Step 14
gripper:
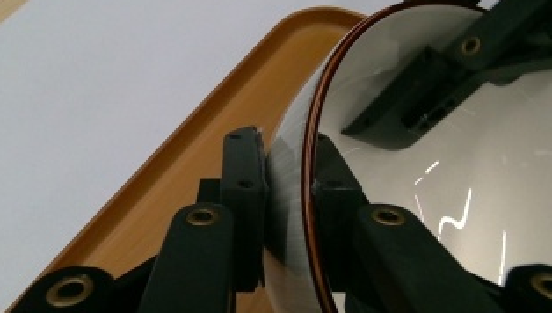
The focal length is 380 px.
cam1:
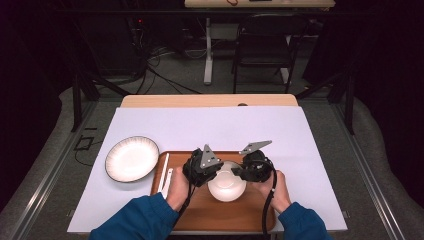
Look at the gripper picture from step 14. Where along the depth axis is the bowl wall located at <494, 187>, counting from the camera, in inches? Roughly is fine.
6
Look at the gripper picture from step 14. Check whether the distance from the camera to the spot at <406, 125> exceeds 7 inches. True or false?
false
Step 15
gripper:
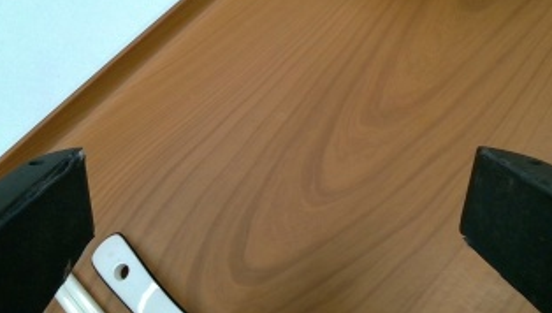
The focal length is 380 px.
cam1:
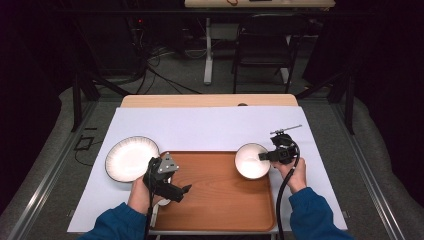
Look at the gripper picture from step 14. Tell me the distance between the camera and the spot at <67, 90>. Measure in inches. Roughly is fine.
11
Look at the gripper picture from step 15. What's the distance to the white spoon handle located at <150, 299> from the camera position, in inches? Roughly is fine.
6
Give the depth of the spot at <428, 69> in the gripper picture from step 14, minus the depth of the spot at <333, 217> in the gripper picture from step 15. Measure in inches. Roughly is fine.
-2
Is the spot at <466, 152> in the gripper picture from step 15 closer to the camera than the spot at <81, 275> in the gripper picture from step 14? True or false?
false
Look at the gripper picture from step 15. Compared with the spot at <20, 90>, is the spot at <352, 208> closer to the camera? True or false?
true
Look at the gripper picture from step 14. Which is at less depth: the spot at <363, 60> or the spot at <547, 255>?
spot at <363, 60>
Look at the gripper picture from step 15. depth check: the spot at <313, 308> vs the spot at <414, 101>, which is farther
spot at <414, 101>
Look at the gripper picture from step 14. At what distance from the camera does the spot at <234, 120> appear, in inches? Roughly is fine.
9
